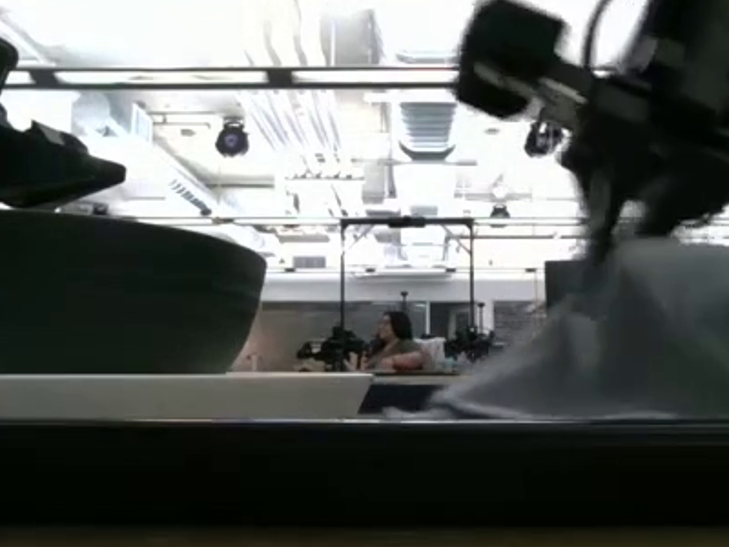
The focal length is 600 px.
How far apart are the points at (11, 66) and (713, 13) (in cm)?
41.7
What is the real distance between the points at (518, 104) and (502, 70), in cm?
3.2
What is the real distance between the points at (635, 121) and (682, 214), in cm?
4.0
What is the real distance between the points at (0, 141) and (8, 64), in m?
0.084
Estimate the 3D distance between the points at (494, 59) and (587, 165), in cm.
6.1
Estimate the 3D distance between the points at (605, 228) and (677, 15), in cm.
9.0
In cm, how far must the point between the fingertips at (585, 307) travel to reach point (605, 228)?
3.4
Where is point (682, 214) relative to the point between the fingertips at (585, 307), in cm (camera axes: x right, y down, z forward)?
3.2, -3.6, -1.8
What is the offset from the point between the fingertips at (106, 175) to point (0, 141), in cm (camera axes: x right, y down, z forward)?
-4.8, -1.5, -2.5
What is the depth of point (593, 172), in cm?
26.2
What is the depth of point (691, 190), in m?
0.228
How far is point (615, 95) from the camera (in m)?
0.236
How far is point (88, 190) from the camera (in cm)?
38.1
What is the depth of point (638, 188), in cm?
32.4
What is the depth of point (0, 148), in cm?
34.8
